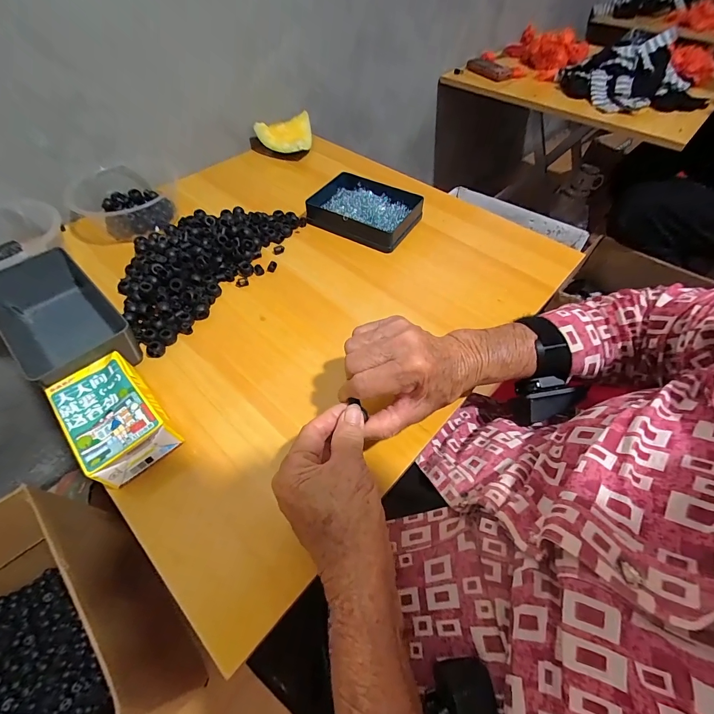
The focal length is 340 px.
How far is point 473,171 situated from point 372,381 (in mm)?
1565

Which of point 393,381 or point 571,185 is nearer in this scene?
point 393,381

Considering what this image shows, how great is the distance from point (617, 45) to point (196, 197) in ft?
3.545

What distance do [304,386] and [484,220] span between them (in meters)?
0.391

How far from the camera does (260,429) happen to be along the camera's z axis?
1.067 feet

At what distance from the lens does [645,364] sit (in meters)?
0.307

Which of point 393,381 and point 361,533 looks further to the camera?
point 393,381

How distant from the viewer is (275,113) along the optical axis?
62.7cm

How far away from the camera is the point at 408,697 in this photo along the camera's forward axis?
0.569ft

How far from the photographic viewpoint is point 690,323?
0.269m

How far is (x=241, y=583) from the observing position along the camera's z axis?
256mm

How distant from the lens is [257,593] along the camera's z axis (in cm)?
25.3

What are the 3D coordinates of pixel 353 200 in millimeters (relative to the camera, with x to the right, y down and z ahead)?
(-5, -236, 514)

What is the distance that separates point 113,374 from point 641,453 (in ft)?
1.326

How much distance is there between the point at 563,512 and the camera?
0.183 meters

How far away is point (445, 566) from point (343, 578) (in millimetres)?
93

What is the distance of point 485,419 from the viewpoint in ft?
1.285

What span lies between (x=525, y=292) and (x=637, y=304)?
13.3 centimetres

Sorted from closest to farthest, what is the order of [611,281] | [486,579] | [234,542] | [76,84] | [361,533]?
1. [361,533]
2. [486,579]
3. [234,542]
4. [76,84]
5. [611,281]

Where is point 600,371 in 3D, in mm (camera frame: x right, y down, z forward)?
(229, 14, 322)

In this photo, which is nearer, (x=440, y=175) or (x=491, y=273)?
(x=491, y=273)

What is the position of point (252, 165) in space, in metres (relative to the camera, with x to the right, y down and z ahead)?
(-0.188, -0.346, 0.615)

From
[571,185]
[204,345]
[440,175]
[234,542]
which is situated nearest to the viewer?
[234,542]
